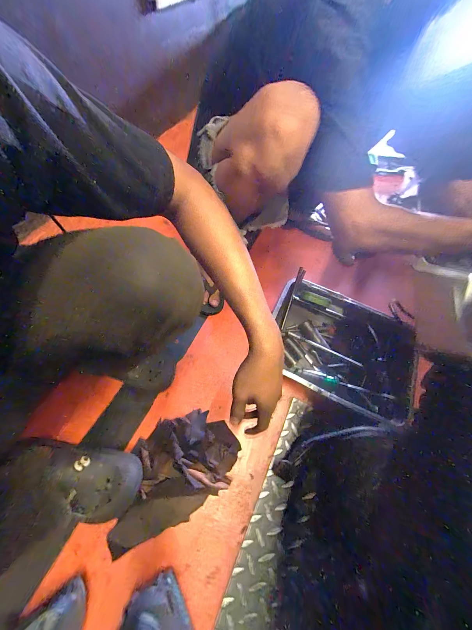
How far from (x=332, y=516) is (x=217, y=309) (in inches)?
20.59

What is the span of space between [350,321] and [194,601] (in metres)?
0.68

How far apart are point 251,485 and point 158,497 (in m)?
0.19

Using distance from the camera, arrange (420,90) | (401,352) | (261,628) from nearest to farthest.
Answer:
(420,90)
(261,628)
(401,352)

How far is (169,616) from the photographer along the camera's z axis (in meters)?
0.35

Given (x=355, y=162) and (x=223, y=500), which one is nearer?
(x=223, y=500)

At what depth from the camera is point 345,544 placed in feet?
1.41

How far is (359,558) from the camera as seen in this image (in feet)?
1.35

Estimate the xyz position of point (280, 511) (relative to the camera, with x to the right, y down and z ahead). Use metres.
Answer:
(0.092, 0.404, 0.473)

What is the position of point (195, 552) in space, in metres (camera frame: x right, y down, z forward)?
(-0.078, 0.452, 0.439)

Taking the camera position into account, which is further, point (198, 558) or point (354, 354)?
point (354, 354)

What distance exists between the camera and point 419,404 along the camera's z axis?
0.54 meters

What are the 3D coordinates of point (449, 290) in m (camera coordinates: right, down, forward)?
(0.577, -0.067, 0.623)

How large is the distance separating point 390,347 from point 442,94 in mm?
504

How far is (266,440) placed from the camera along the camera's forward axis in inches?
21.03

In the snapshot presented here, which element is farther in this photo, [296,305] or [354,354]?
[296,305]

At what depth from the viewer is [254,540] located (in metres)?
0.45

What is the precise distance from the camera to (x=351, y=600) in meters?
0.39

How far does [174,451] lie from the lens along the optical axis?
19.24 inches

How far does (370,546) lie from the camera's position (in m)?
0.42

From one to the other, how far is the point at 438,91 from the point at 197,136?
353 mm

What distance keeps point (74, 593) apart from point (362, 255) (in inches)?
39.66

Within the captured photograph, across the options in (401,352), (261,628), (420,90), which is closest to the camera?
(420,90)
